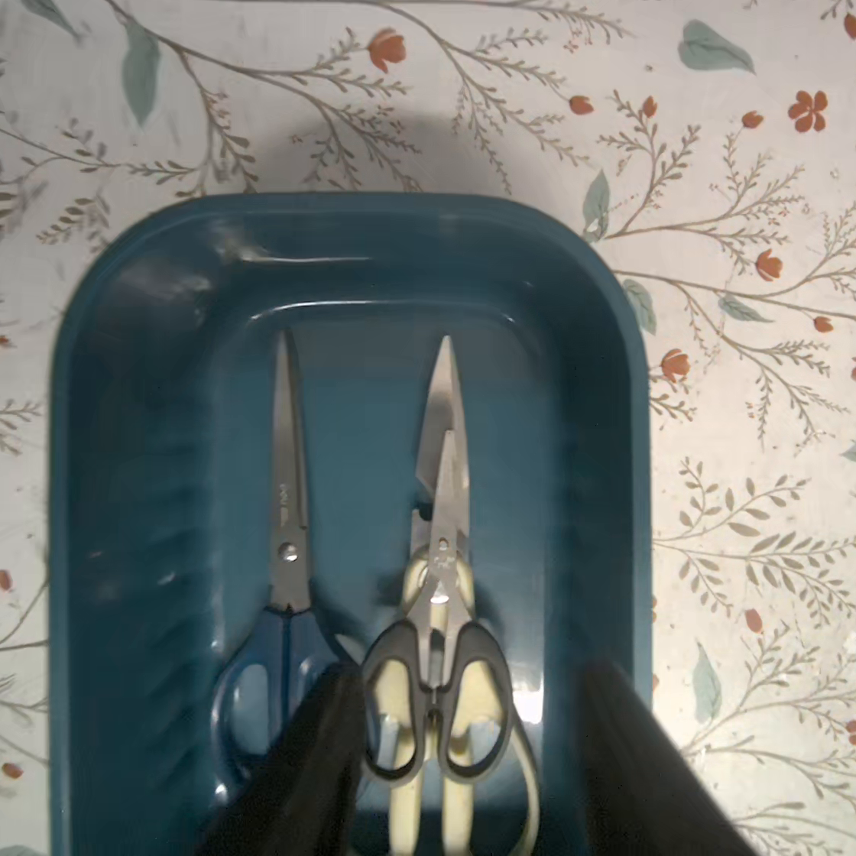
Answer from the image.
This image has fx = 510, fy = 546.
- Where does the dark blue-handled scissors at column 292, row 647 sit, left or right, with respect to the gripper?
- left
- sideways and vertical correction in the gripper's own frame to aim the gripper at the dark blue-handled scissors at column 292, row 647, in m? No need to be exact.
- 0.06 meters left, then 0.08 meters down
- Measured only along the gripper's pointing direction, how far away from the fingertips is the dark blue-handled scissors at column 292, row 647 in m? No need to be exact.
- 0.07 meters
